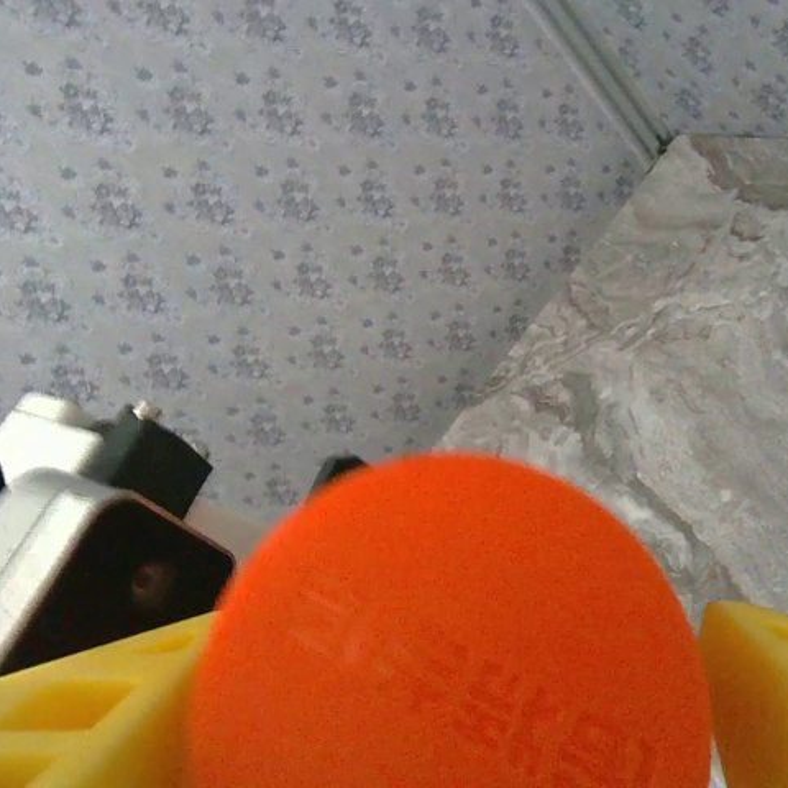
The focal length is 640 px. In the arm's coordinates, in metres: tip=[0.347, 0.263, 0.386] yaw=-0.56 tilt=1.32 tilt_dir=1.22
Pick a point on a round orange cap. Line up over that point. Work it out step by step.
Round orange cap: at (453, 631)
Where the gripper would land: right of the image
Offset right in the image ~ 0.018 m, after correcting for the viewing angle (in raw pixels, the point is left of the landing spot)
Offset up in the image ~ -0.014 m
Image right, in the arm's axes = (cos(yaw), sin(yaw)) = (cos(-0.56), sin(-0.56)) = (0.847, -0.531)
Image up, in the arm's axes = (-sin(yaw), cos(yaw)) = (0.531, 0.847)
Move = offset right * image right + offset up * image up = 0.018 * (0.847, -0.531) + (-0.014) * (0.531, 0.847) = (0.008, -0.021) m
Target = tip + move = (0.347, 0.263) + (0.008, -0.021) = (0.355, 0.242) m
Distance to move = sqrt(0.008**2 + (-0.021)**2) = 0.022 m
Lined up already (within 0.02 m)? 0.022 >= 0.02, so no
